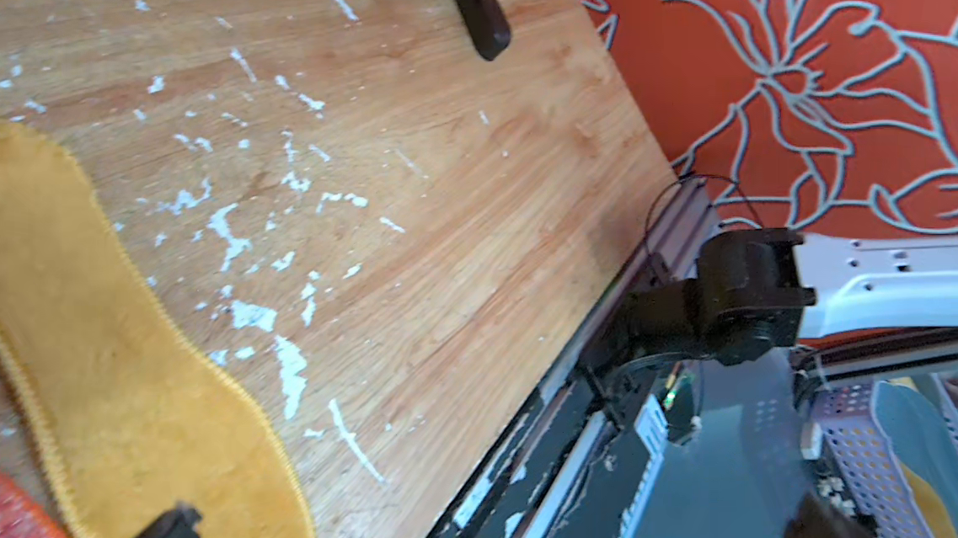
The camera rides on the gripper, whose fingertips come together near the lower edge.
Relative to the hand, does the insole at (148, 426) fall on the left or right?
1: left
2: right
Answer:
1
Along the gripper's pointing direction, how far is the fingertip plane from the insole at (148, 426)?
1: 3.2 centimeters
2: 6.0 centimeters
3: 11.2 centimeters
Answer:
3
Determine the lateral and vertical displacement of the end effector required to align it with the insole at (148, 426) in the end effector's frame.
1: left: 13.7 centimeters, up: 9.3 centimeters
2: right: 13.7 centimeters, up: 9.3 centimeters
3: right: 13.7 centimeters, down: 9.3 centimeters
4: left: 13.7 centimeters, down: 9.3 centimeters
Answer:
4
